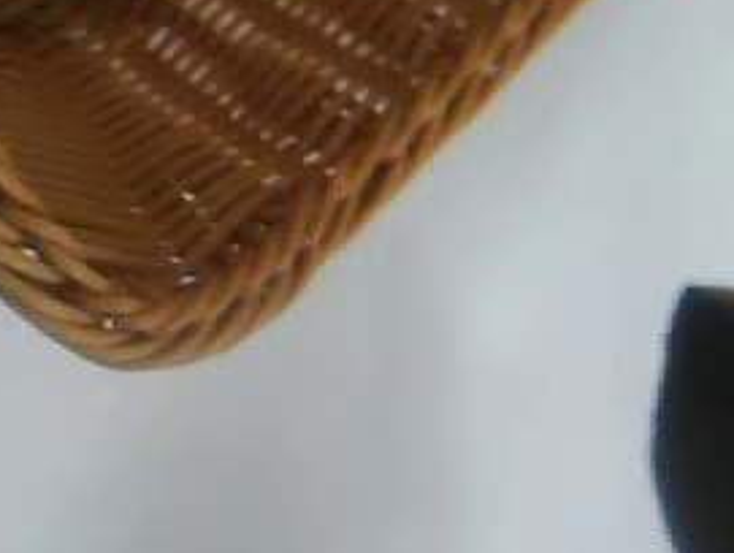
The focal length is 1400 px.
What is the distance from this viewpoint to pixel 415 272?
1.357 ft

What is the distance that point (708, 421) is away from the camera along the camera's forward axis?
0.122m

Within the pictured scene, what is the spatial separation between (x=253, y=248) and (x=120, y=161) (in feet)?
0.131

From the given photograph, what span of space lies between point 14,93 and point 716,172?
11.02 inches

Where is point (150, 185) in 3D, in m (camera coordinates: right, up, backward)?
(-0.041, 0.017, -0.265)

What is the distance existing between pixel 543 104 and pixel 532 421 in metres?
0.104

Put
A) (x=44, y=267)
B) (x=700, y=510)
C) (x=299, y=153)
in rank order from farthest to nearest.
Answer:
(x=299, y=153), (x=44, y=267), (x=700, y=510)

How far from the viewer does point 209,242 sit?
0.252 m

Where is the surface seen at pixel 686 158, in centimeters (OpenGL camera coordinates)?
(10.3, 3.9, -47.4)

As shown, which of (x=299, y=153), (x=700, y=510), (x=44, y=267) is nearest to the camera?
(x=700, y=510)

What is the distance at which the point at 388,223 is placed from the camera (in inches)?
15.80

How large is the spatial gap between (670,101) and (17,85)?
0.245m

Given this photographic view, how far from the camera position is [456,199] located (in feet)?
1.362

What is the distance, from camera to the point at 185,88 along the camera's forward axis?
11.28 inches

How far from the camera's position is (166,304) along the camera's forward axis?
0.238 metres

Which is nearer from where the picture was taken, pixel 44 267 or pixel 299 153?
pixel 44 267

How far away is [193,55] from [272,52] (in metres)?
0.019

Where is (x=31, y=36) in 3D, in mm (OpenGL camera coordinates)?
(-73, 52, -297)

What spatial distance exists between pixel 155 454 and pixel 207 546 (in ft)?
0.120

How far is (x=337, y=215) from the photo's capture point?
257 millimetres

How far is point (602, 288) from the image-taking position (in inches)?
18.43
